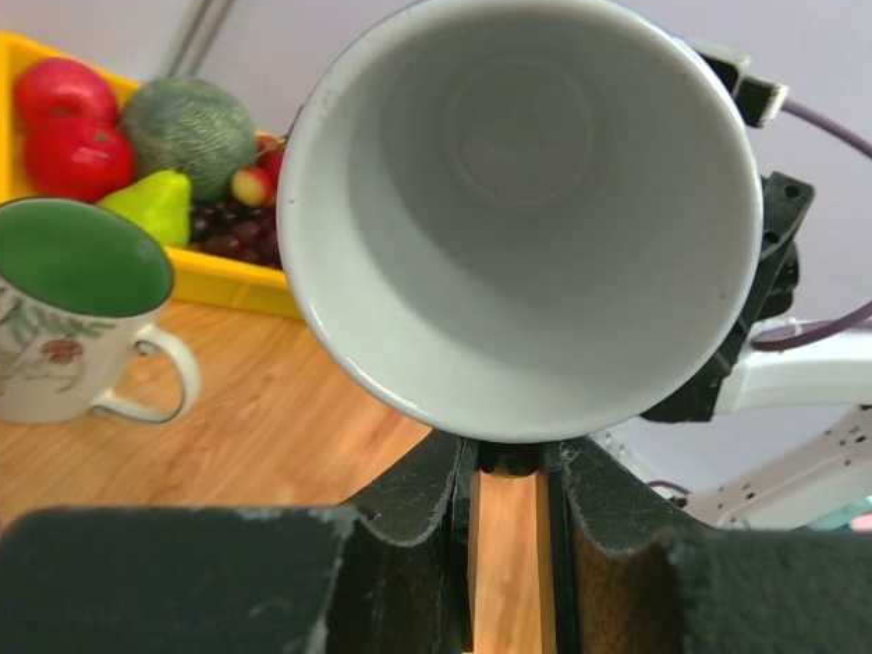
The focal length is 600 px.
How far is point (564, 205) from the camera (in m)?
0.142
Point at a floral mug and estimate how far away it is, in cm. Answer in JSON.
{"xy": [56, 313], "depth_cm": 33.3}
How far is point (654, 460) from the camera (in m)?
0.932
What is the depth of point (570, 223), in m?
0.138
